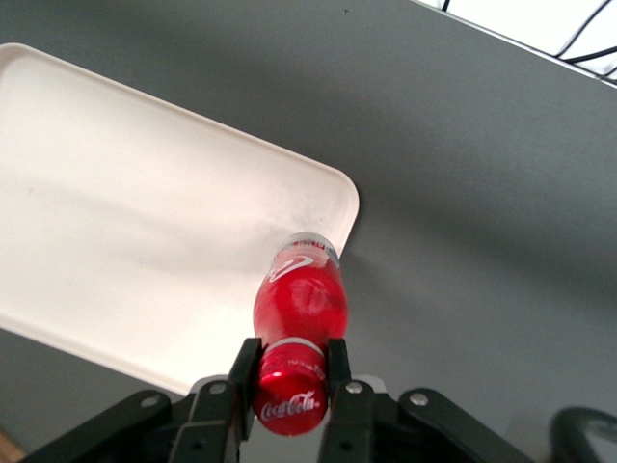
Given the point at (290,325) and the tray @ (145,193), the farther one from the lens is the tray @ (145,193).
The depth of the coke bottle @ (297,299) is 0.16m.
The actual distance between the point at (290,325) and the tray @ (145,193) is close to 0.28m.
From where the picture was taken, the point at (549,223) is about 0.38m away.
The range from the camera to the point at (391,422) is 0.10m.
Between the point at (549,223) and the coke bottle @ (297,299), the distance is 0.33m.
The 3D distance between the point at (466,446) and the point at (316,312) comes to 0.08m.
